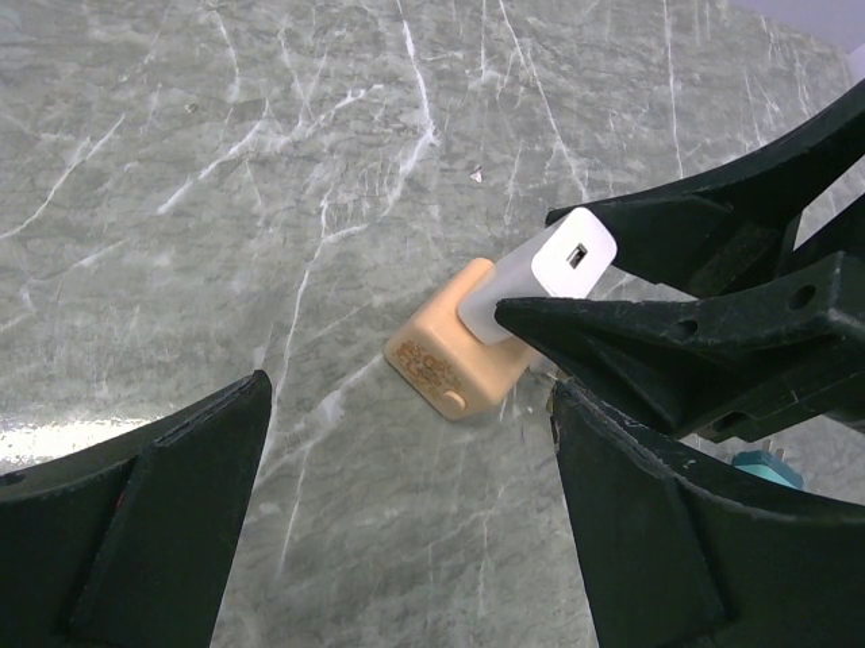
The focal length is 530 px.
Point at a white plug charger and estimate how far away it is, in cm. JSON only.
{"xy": [560, 262], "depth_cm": 20.0}
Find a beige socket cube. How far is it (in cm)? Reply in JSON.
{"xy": [464, 374], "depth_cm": 24.2}
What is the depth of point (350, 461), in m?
0.266
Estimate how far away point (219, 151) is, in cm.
28.8
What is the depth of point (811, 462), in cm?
41.0
